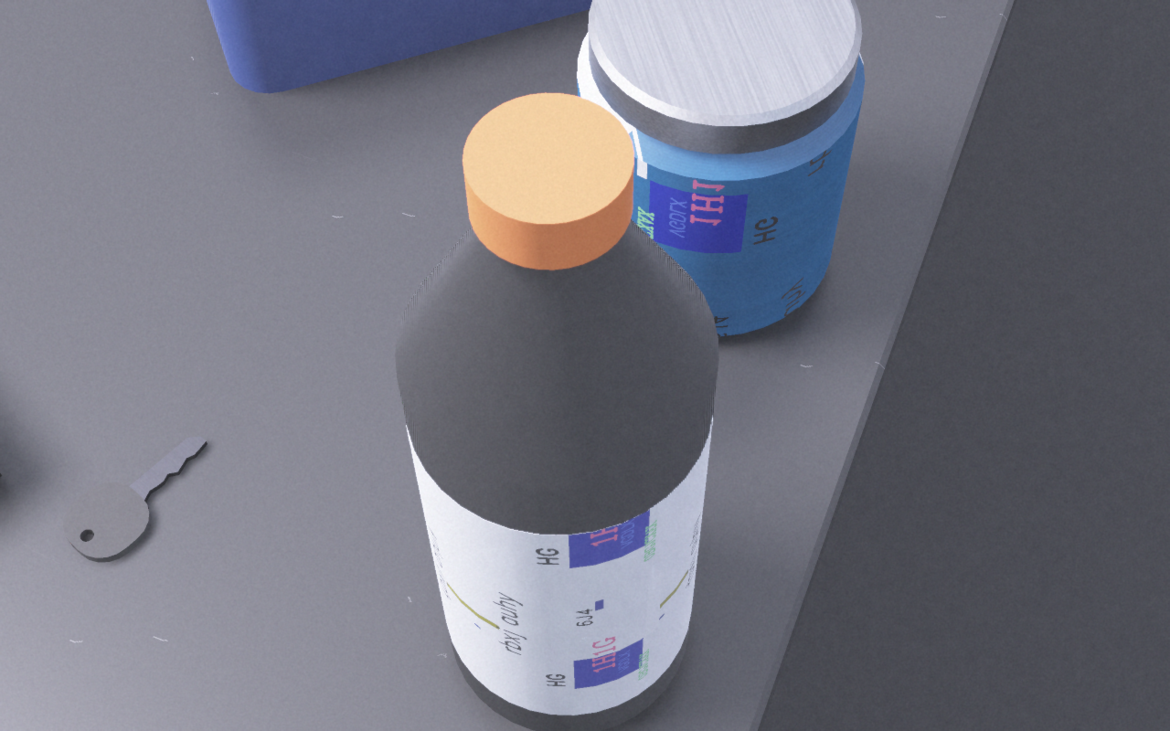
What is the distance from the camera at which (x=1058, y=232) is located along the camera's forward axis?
1.269m

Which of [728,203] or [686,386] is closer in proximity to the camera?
[686,386]

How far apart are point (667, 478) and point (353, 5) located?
0.271 m

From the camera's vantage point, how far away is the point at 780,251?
0.454 m

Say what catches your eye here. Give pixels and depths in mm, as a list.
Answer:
- jar (734, 137): 411 mm
- key (122, 508): 456 mm

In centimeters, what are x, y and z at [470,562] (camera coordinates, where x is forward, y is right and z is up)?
(34.7, -2.5, -4.4)

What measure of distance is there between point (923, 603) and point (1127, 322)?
302 millimetres

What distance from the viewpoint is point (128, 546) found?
0.450m

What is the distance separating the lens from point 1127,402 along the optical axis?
1180 millimetres

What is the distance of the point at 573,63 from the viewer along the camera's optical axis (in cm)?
55.5

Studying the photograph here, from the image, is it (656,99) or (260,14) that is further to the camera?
(260,14)

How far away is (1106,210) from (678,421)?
106.2 centimetres

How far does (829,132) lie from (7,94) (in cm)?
29.7

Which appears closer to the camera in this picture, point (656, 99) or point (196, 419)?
point (656, 99)

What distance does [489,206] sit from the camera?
10.55 inches

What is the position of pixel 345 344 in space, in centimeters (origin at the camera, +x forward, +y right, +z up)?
(49.0, -7.5, 0.7)

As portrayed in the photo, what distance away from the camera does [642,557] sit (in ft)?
1.122

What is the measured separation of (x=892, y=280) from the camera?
502 millimetres
